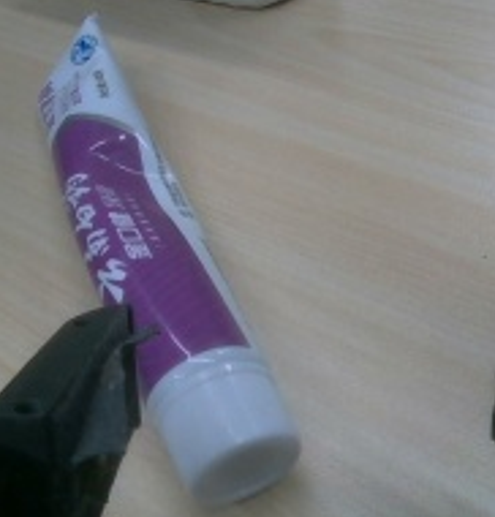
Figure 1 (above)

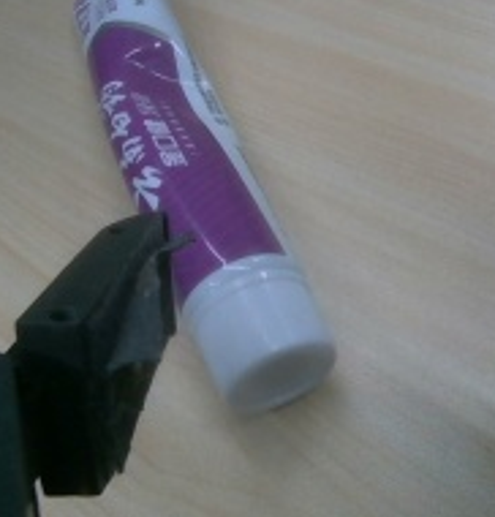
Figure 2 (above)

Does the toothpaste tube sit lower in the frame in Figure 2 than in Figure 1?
No

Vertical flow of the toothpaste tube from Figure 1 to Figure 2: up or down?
Up

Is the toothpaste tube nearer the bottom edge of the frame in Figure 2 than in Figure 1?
No

